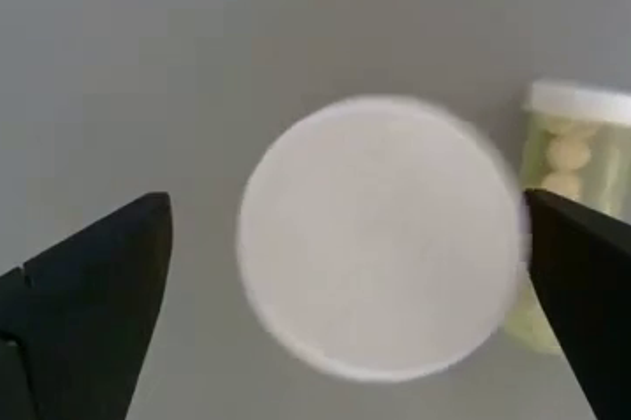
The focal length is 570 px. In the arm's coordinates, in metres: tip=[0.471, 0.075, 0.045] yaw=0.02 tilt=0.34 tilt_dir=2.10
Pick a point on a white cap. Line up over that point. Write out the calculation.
White cap: pixel (382, 259)
Where the gripper would land: (359, 224)
Gap right in the picture ~ 0.005 m
Gap up in the picture ~ 0.000 m
Picture right, in the arm's axes = (cos(yaw), sin(yaw)) = (cos(0.02), sin(0.02)) = (1.000, 0.020)
Picture up, in the arm's axes = (-sin(yaw), cos(yaw)) = (-0.020, 1.000)
Move = gap right * picture right + gap up * picture up = 0.005 * (1.000, 0.020) + 0.000 * (-0.020, 1.000) = (0.005, 0.000) m
Goal = tip + move = (0.471, 0.075) + (0.005, 0.000) = (0.476, 0.075) m
Distance to move = sqrt(0.005**2 + 0.000**2) = 0.005 m
Lined up to begin with (within 0.02 m)? 0.005 < 0.02, so yes
